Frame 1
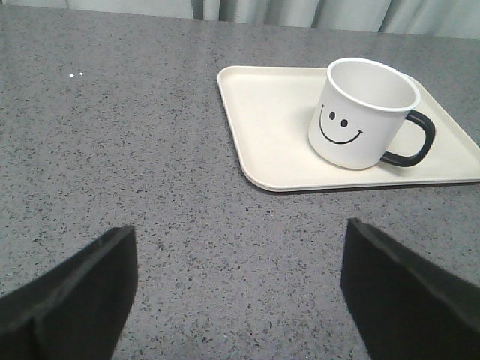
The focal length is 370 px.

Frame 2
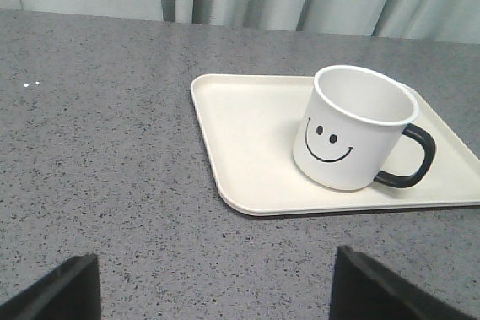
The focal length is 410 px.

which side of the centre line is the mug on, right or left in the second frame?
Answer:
Right.
